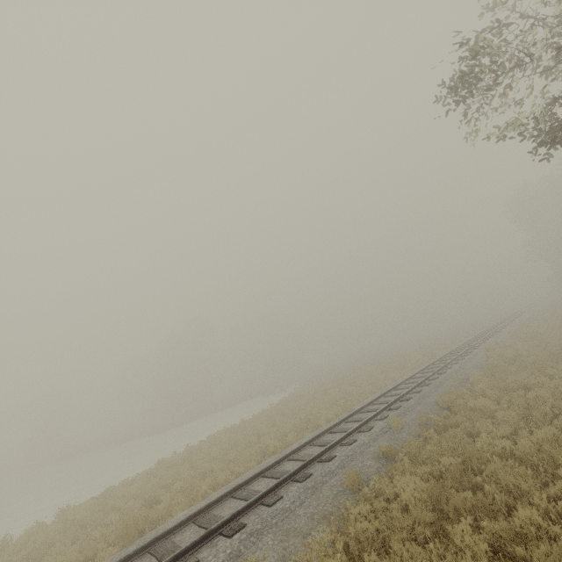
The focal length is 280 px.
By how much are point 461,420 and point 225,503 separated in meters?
8.35

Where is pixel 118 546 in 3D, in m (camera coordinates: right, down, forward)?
(-5.10, 8.37, 8.85)

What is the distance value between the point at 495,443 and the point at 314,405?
567 inches

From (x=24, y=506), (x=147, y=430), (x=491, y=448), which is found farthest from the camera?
(x=147, y=430)

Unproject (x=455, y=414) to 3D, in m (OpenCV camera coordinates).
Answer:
(6.92, 5.31, 11.15)

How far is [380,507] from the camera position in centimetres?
639

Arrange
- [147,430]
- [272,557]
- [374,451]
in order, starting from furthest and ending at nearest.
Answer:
1. [147,430]
2. [374,451]
3. [272,557]

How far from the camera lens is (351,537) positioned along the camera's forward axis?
5.48 meters

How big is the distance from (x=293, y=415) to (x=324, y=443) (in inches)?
397

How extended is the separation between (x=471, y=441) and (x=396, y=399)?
4.94m

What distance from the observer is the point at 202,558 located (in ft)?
19.9

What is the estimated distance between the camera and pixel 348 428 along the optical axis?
1162cm

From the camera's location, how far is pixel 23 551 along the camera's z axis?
9.93 metres

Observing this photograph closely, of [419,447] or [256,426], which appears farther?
[256,426]

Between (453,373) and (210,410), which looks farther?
(210,410)

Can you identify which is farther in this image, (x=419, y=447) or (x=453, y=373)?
(x=453, y=373)

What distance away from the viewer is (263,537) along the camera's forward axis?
20.9 ft

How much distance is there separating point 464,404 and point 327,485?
7.12 m

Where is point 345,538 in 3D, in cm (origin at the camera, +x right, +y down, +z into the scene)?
(134, 536, 584)
